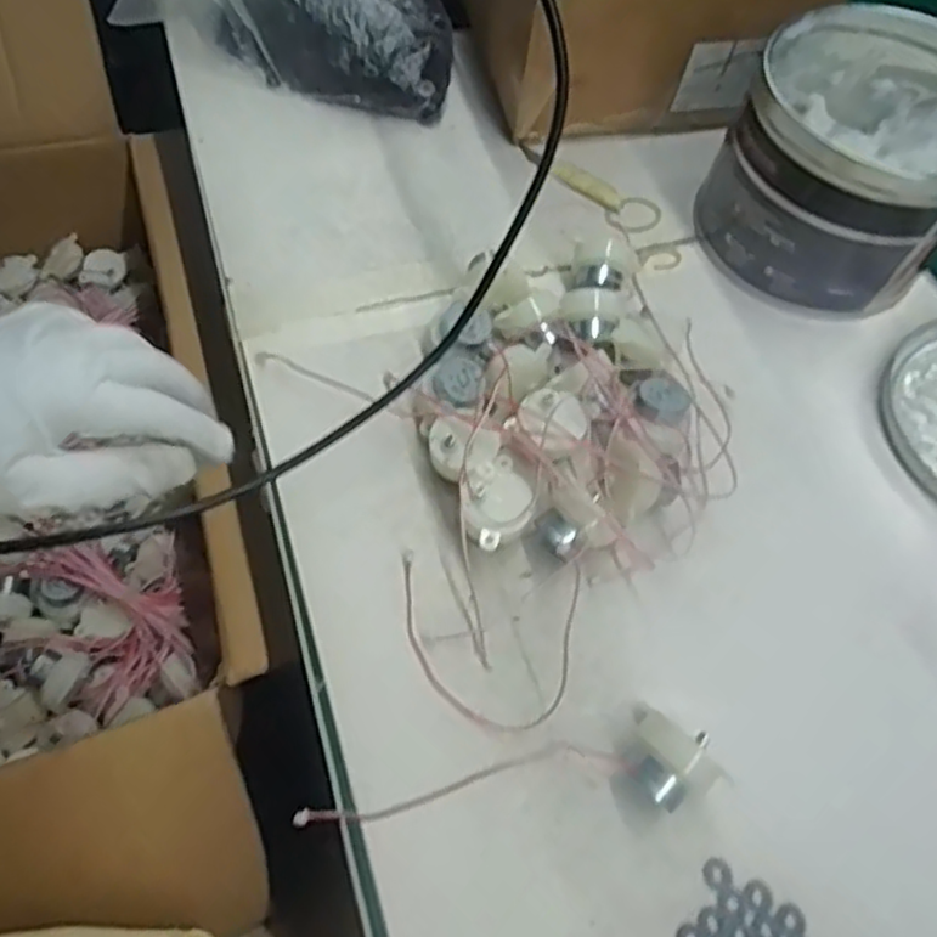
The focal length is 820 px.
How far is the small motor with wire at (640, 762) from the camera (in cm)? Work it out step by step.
Edge pixels: (302, 809), (710, 787)
Real span ≈ 15.2 cm
Apparent span = √((710 − 302)² + (809 − 787)²) = 409 px
Depth = focal length × real span ÷ apparent span = 820 × 15.2 ÷ 409 = 30.5 cm
